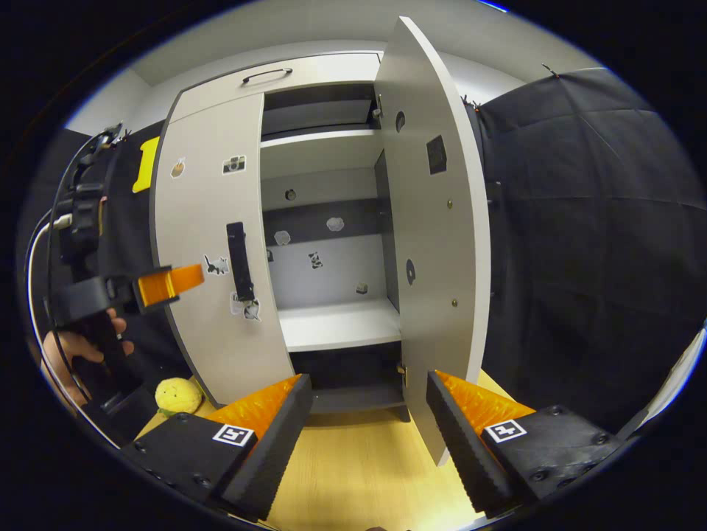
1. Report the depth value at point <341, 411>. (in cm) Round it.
46
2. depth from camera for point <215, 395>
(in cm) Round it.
42
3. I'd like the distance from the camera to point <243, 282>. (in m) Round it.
0.36
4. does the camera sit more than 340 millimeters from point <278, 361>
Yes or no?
yes
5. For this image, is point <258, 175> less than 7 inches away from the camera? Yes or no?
no
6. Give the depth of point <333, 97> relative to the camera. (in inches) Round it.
18
